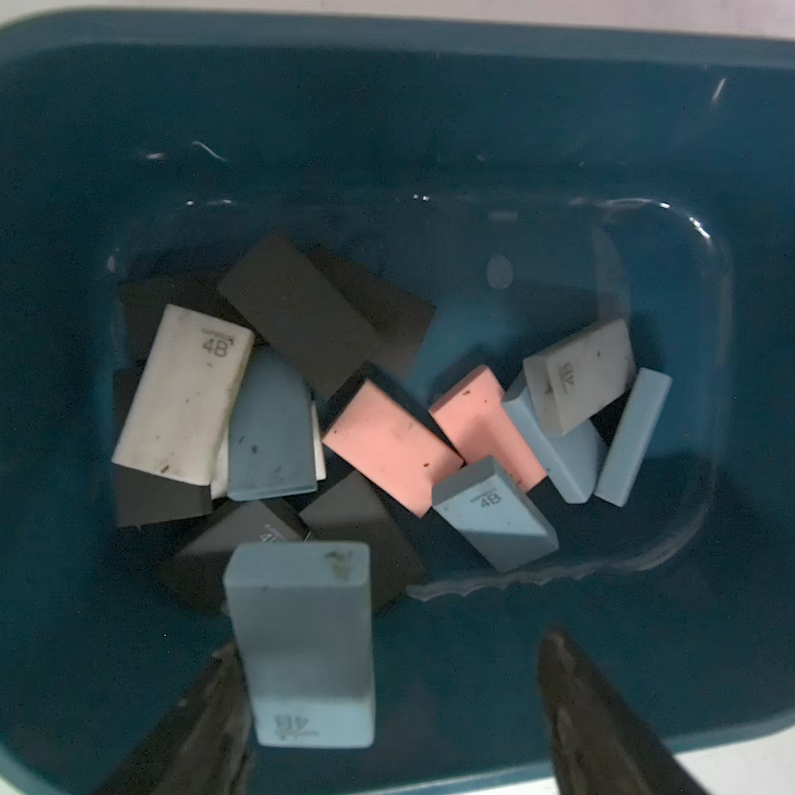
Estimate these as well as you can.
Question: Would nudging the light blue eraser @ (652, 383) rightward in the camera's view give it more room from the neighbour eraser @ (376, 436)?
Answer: yes

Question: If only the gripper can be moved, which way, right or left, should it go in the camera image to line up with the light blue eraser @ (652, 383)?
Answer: right

